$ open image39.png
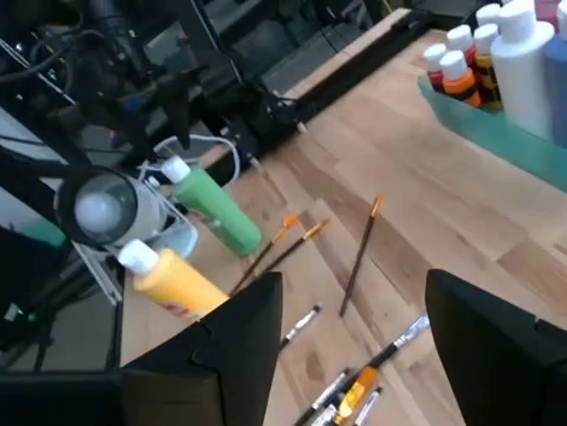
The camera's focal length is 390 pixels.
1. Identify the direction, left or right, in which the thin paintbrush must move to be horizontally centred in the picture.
left
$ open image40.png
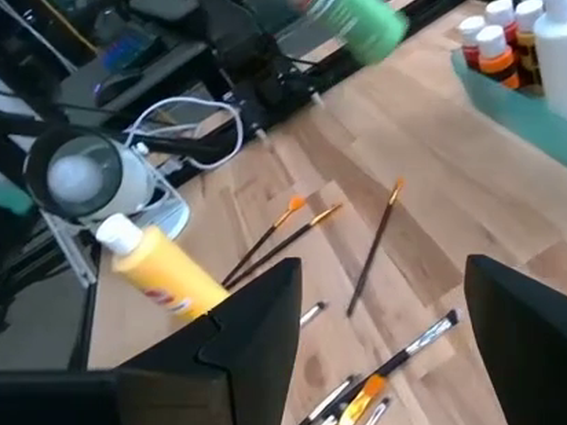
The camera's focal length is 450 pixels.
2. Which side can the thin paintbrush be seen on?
right
